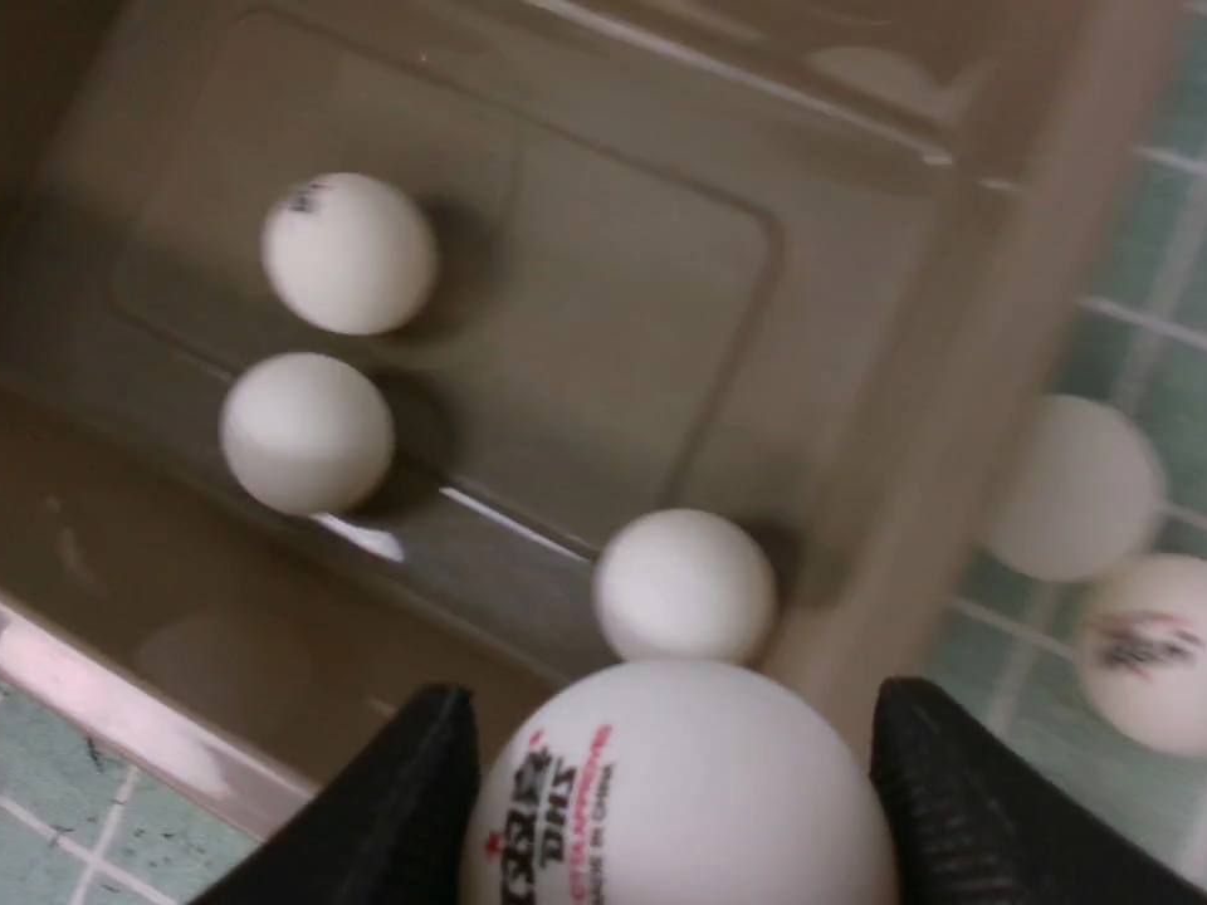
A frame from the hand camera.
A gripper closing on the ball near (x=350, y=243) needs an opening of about 4.4 centimeters.
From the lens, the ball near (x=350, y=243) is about 28.2 centimeters away.
